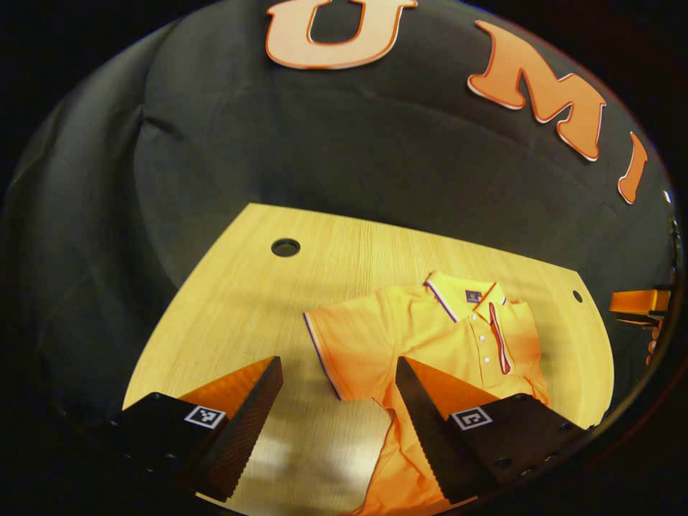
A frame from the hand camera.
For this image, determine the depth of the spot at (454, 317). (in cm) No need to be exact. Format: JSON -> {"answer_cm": 33}
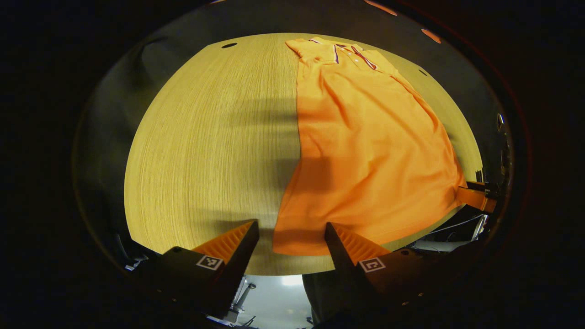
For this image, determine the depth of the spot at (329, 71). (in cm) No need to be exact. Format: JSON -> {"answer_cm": 21}
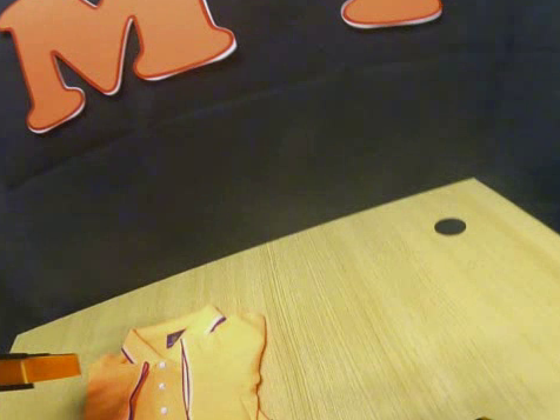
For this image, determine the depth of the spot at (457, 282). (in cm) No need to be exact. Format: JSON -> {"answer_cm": 42}
